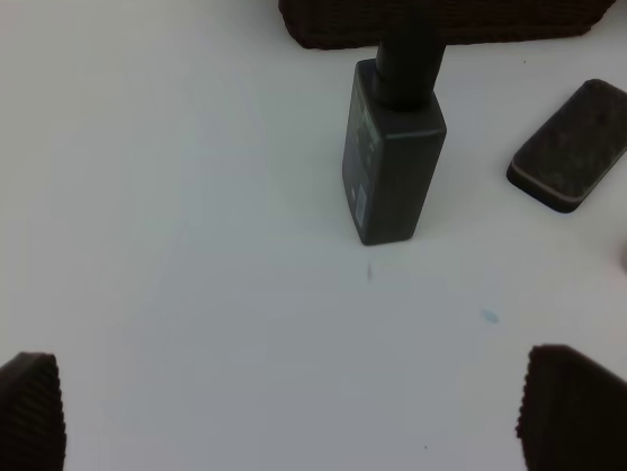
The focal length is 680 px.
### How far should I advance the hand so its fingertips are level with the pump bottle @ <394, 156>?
224 mm

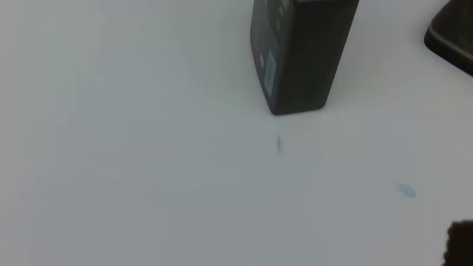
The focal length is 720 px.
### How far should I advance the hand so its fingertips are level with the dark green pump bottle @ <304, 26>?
227 mm

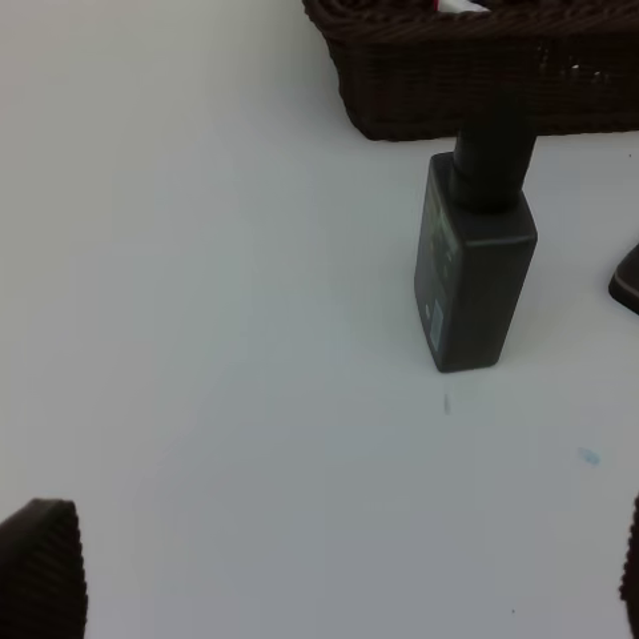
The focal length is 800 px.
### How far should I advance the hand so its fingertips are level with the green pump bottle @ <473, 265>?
223 mm

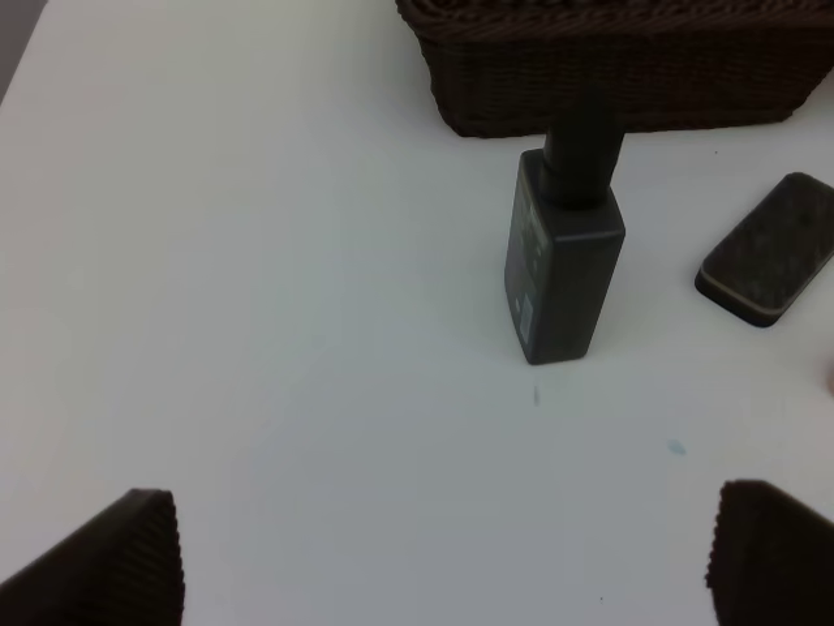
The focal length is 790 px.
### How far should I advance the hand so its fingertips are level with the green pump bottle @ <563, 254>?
222 mm

